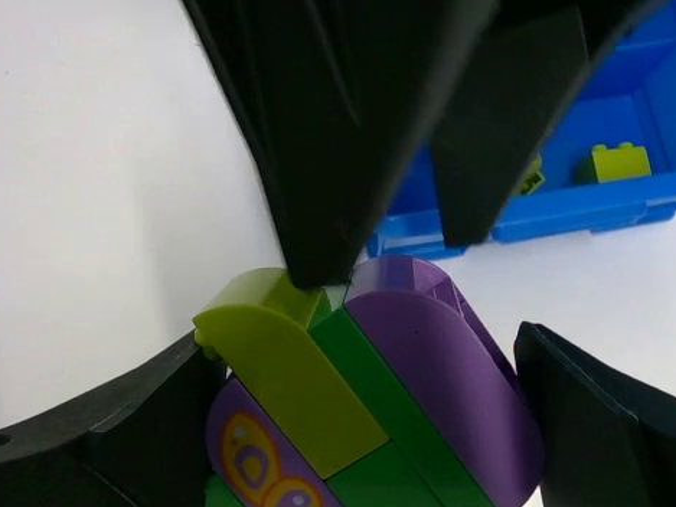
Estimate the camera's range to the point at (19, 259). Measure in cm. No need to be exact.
34
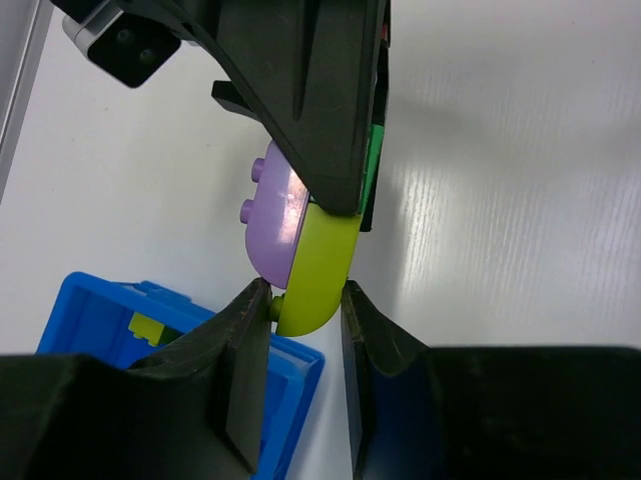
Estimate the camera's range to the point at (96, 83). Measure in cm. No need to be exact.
42
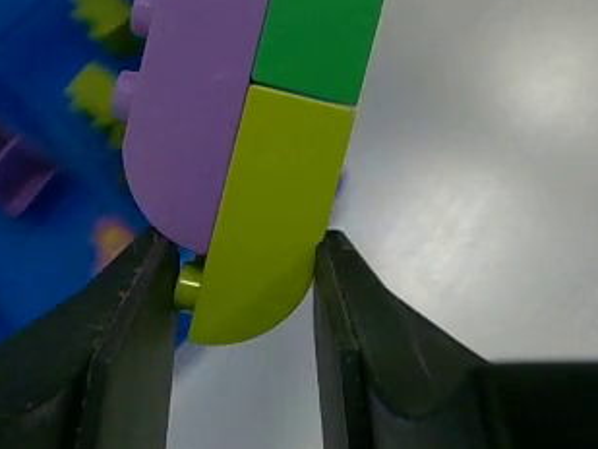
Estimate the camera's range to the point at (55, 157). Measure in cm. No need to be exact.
38
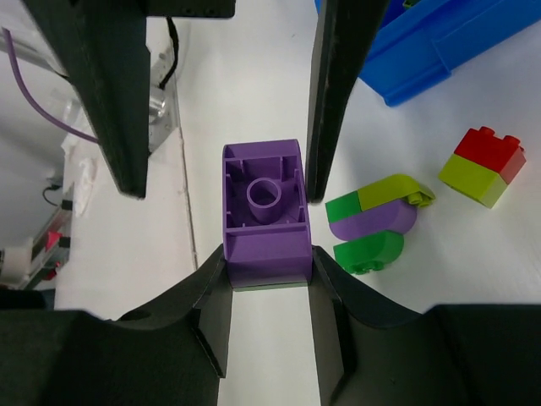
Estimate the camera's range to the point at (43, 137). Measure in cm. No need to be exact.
115
